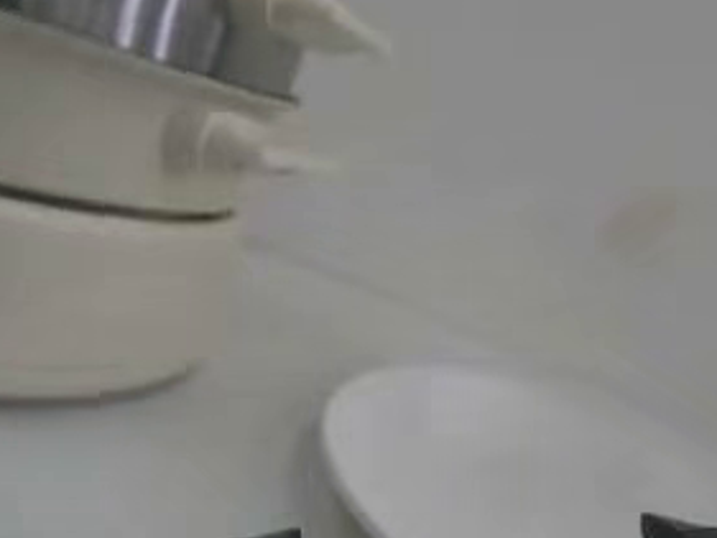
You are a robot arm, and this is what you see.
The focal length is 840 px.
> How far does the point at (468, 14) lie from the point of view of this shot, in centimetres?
72.3cm
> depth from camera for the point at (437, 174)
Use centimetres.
73.3cm
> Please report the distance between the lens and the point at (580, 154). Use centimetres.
70.8cm
